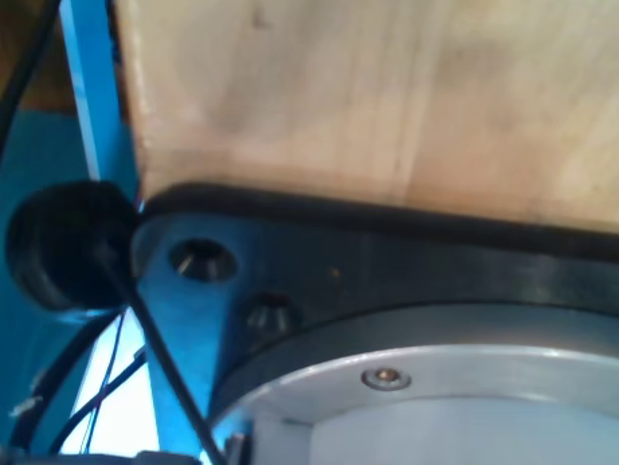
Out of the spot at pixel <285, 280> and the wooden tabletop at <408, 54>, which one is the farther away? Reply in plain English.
The spot at pixel <285, 280> is further away.
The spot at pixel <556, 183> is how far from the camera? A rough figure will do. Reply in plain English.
5 inches.
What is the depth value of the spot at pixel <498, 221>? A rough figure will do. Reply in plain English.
The depth is 5 inches.
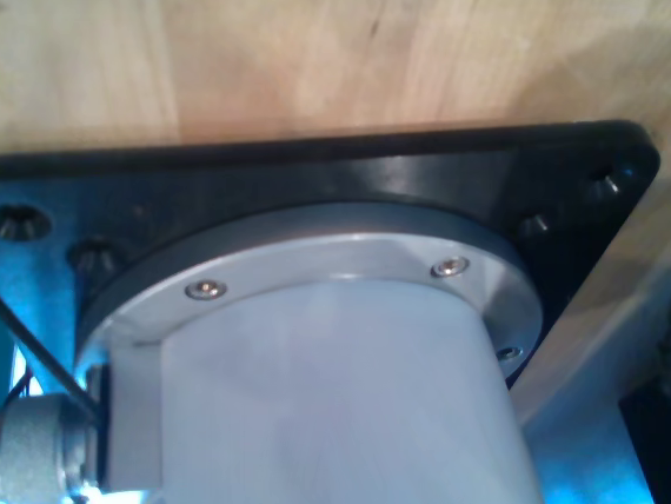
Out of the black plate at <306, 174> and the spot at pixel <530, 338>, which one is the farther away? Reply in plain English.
The spot at pixel <530, 338> is further away.
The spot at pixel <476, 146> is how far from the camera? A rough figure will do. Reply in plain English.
6 inches.
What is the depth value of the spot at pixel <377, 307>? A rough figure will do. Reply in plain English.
The depth is 6 inches.
